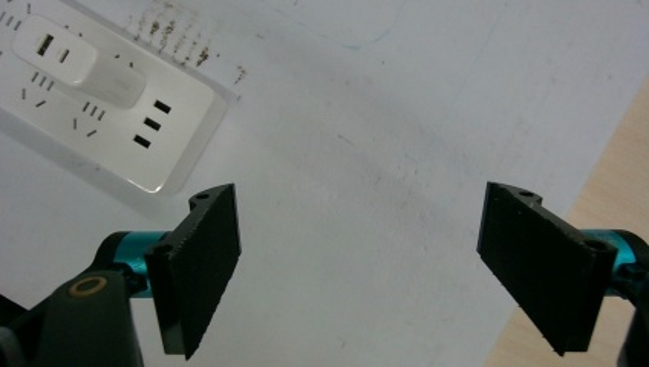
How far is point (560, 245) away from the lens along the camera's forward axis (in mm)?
72

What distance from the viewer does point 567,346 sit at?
71 millimetres

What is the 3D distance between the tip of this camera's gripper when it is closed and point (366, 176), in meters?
0.148

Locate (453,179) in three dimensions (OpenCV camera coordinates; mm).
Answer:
(100, -3, 257)

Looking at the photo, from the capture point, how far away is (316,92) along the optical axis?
0.261 meters

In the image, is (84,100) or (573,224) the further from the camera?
(573,224)

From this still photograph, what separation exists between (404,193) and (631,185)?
17.9 centimetres

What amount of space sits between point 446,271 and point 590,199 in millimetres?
127

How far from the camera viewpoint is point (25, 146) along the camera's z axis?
0.259m

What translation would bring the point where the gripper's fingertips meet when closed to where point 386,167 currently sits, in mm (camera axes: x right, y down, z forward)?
(39, -19, 145)

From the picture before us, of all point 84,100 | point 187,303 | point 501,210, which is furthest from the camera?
point 84,100

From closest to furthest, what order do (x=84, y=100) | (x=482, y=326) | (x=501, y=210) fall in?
(x=501, y=210)
(x=84, y=100)
(x=482, y=326)

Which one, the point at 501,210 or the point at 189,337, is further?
the point at 501,210

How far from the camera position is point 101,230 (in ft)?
0.846

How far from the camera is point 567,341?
0.071 m

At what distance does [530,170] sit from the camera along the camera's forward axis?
10.11 inches

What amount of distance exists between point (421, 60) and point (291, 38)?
10.4cm

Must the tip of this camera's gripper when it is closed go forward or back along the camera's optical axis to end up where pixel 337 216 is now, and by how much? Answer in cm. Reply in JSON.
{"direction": "forward", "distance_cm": 14.4}

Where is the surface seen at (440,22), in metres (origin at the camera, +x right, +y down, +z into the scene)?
(0.092, -0.127, 0.262)

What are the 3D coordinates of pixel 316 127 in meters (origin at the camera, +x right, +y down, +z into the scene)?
(-0.006, -0.043, 0.259)

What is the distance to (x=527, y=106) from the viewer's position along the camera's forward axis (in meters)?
0.258

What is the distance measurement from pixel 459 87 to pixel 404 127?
0.054m

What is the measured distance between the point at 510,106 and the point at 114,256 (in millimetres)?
278

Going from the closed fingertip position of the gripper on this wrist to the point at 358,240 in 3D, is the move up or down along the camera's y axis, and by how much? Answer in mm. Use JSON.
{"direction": "down", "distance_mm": 38}

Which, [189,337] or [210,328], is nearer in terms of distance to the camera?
[189,337]

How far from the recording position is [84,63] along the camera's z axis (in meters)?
0.216

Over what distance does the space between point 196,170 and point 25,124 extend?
14.1cm
